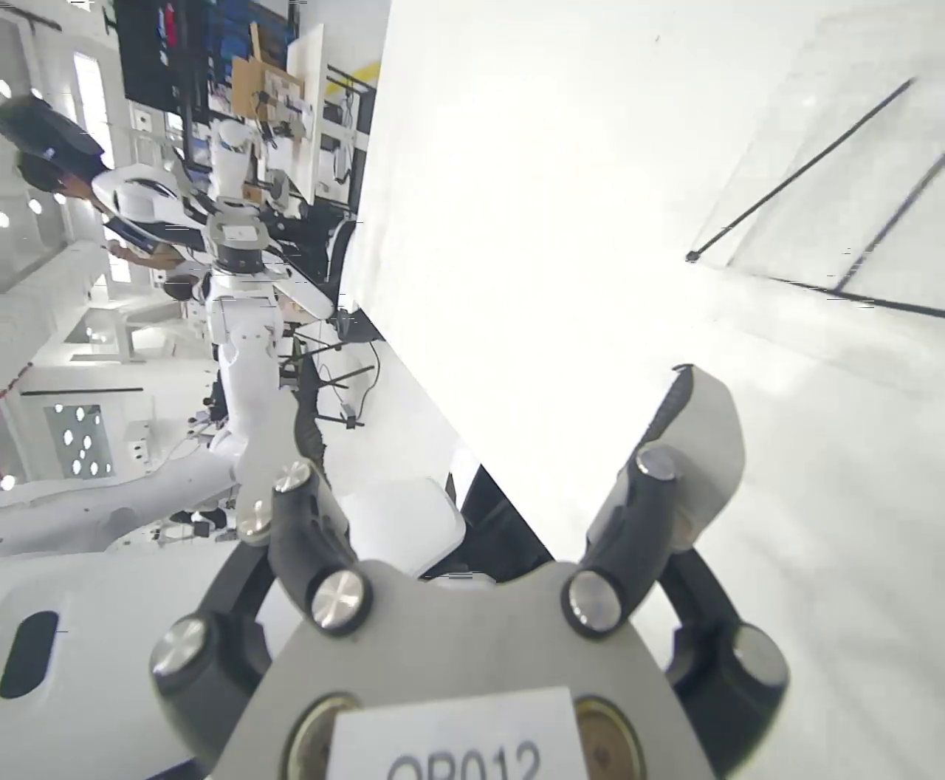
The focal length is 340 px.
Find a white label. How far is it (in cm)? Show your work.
Location: (523, 735)
Endpoints: (334, 733), (577, 733)
Apparent size = 577 − 334 = 243 px
Physical size ≈ 3.2 cm
Depth = focal length × physical size / apparent size = 340 × 3.2 / 243 = 4.5 cm
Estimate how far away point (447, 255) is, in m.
0.410
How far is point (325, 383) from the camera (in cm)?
279.4
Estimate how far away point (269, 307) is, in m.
0.545
